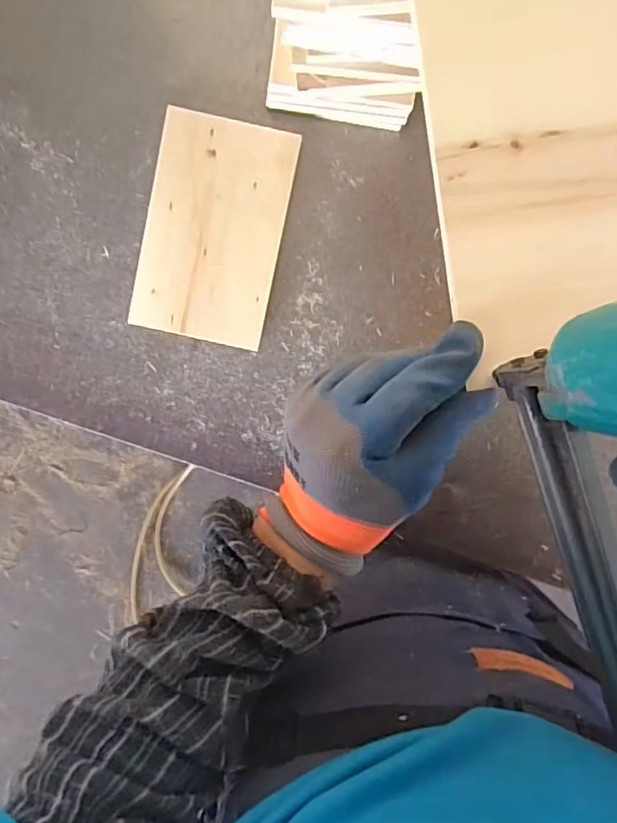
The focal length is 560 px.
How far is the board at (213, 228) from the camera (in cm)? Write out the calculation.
Edges: (234, 119), (190, 338)
Actual size ≈ 19.3 cm
Size in the image = sqrt((234 - 190)^2 + (338 - 119)^2) = 223 px
Depth = focal length * actual size / size in the image = 560 * 19.3 / 223 = 48.5 cm
